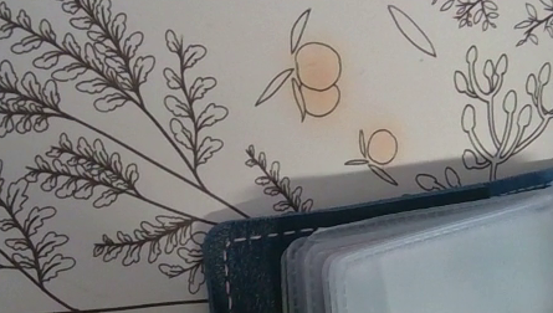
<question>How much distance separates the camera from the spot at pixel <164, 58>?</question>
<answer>90 millimetres</answer>
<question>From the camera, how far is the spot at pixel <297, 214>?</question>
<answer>99 millimetres</answer>
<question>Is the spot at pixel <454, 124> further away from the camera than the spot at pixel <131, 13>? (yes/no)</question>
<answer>yes</answer>
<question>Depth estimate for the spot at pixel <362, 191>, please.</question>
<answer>106 millimetres</answer>
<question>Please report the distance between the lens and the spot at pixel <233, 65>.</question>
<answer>95 millimetres</answer>
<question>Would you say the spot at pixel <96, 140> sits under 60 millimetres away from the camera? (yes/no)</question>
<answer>no</answer>
